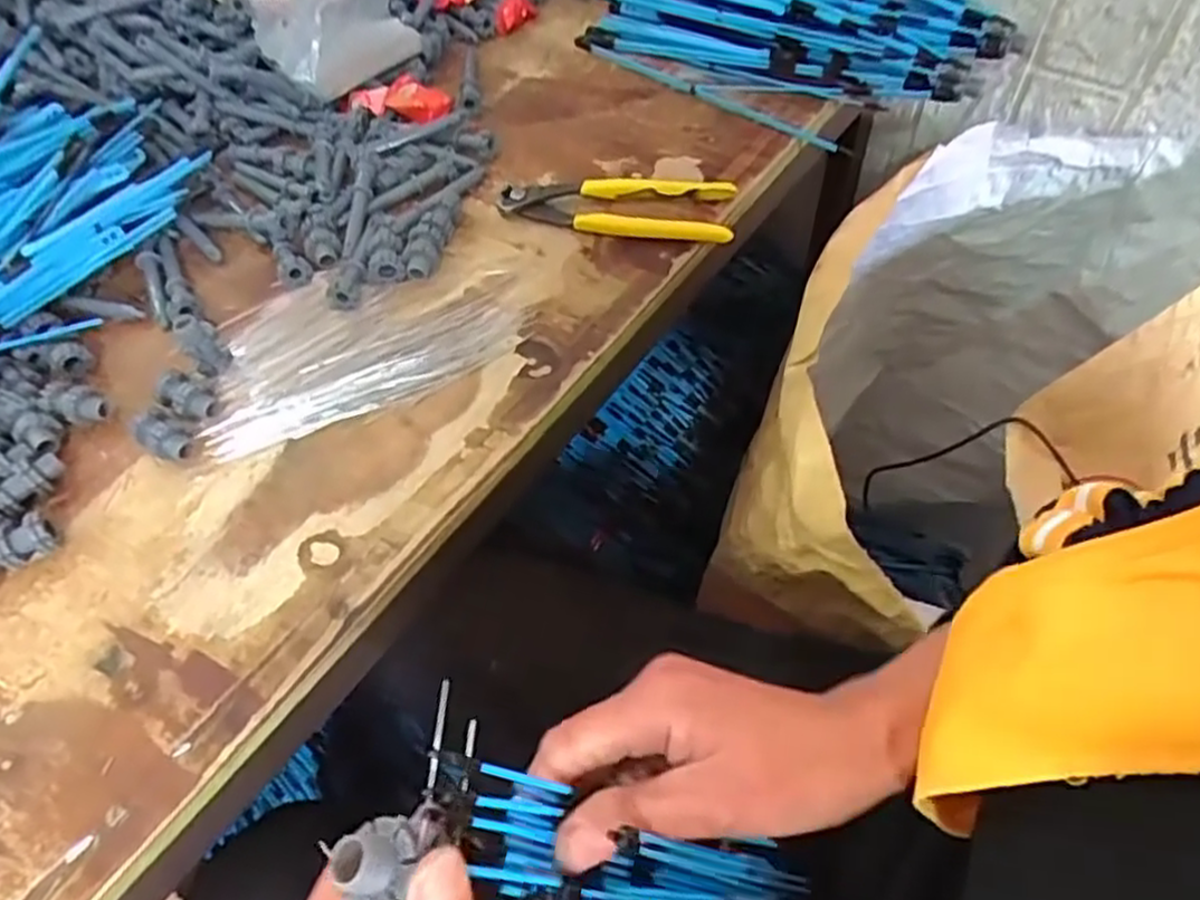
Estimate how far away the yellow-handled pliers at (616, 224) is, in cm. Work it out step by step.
Edge pixels: (501, 212), (729, 227)
True size across the view ≈ 16.1 cm
Apparent size = √((729 - 501)² + (227 - 212)²) = 228 px
Focal length ≈ 790 px
Depth = focal length · true size / apparent size = 790 · 16.1 / 228 = 55.8 cm
